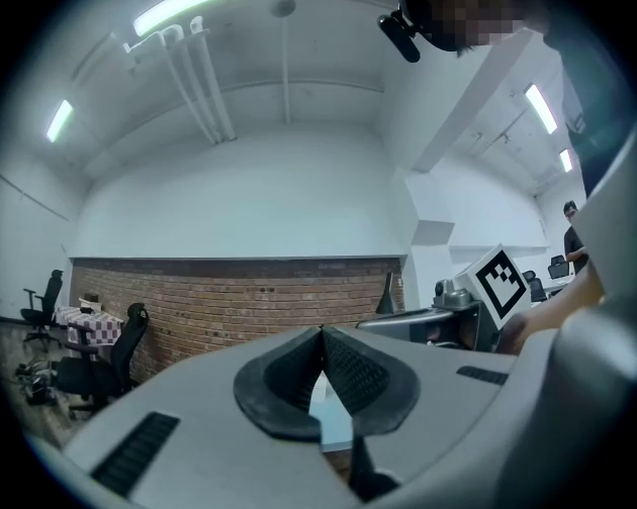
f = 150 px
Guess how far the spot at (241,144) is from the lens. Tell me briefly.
Close to 133.5 cm.
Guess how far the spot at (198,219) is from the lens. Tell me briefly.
Close to 108.6 cm.
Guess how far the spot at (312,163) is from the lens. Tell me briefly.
Close to 130.3 cm.
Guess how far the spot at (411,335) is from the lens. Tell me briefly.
Close to 12.9 cm.
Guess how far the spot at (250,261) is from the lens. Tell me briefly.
Close to 116.5 cm.
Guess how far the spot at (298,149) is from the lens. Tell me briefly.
Close to 134.4 cm.
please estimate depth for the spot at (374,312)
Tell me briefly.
Looks like 112.7 cm.
